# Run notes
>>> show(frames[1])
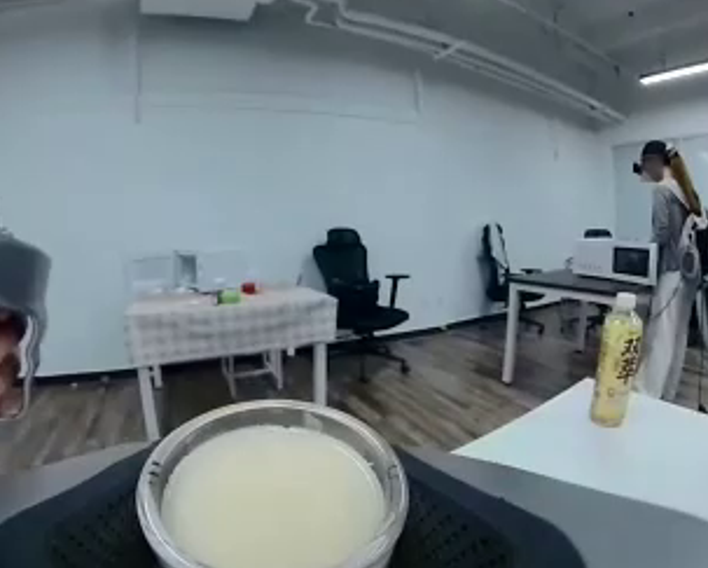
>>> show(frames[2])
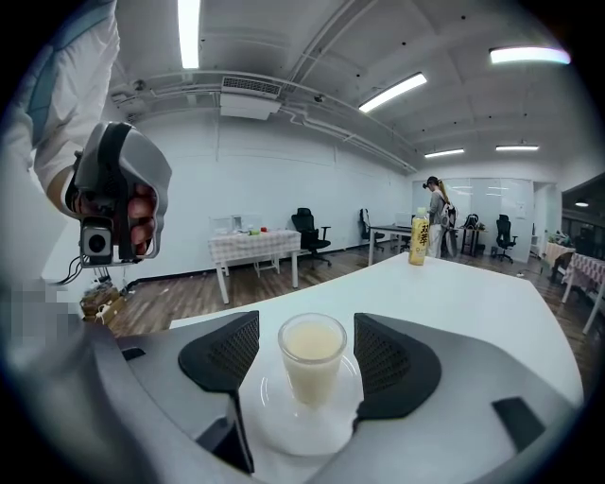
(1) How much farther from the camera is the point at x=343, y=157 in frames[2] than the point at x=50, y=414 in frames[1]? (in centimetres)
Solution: 143 centimetres.
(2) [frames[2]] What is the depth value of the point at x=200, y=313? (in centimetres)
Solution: 115 centimetres.
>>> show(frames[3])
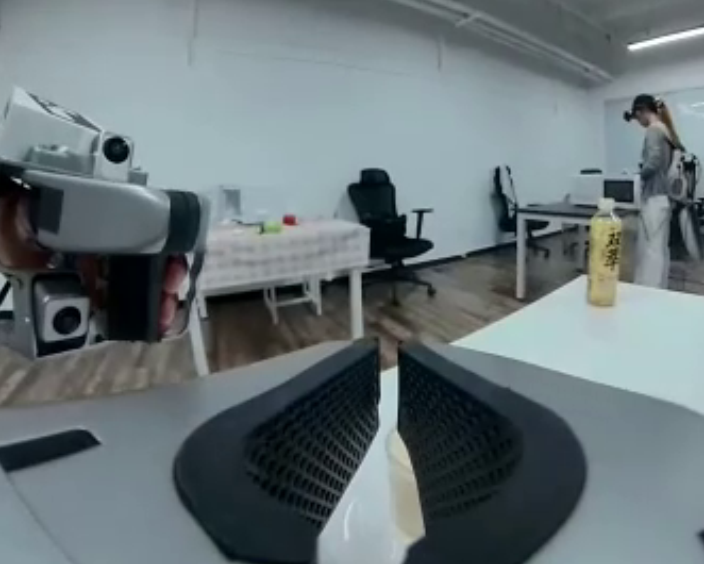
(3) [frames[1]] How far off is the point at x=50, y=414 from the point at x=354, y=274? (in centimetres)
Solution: 228 centimetres.
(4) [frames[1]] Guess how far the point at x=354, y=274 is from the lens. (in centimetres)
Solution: 273 centimetres.
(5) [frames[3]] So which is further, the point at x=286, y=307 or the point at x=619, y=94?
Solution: The point at x=619, y=94.
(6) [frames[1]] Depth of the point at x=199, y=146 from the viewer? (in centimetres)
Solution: 216 centimetres.
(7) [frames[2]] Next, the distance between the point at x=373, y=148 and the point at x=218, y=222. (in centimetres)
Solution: 359 centimetres.
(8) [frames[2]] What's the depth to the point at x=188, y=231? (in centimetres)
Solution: 187 centimetres.
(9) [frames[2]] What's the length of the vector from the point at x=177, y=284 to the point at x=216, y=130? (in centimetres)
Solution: 246 centimetres.
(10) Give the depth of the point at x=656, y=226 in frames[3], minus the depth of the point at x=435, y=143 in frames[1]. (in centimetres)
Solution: -168 centimetres.
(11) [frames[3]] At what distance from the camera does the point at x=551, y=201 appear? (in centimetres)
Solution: 385 centimetres.
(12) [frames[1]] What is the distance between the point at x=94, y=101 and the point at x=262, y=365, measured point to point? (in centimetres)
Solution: 224 centimetres.
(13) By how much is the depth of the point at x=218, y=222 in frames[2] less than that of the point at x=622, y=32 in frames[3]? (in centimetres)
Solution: 106 centimetres.
